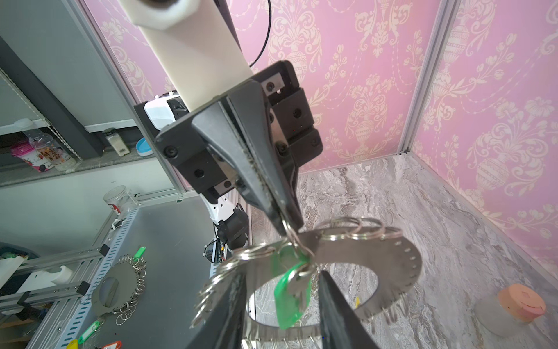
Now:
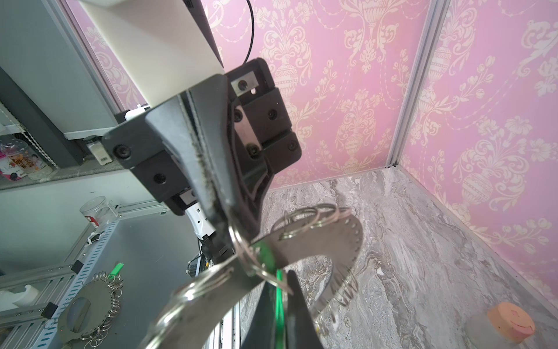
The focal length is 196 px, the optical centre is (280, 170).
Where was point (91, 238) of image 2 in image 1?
[115, 224]
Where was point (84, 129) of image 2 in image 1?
[102, 122]
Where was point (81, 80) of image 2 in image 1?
[98, 75]
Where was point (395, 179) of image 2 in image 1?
[406, 165]
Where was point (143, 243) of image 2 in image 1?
[162, 229]
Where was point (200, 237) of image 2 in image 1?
[216, 222]
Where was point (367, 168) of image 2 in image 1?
[377, 155]
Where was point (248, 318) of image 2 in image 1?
[263, 296]
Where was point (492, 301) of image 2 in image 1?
[503, 284]
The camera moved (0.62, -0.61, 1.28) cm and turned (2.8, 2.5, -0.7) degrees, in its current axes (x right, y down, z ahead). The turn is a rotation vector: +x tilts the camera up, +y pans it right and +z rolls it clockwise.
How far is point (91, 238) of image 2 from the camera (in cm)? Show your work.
Same point in image 1: (115, 224)
Lens distortion: small
With the camera's turn undone = (115, 224) rotated by (-2.8, -2.5, 0.7) degrees = (96, 235)
Disparity in x = 96 - 91 = 5 px, too small to triangulate
Depth ≈ 70.1 cm
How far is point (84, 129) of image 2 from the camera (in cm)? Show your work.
Same point in image 1: (102, 122)
Lens distortion: small
With the camera's turn undone = (102, 122) rotated by (-2.8, -2.5, 0.7) degrees = (88, 128)
Disparity in x = 88 - 84 = 4 px, too small to triangulate
Depth ≈ 74.8 cm
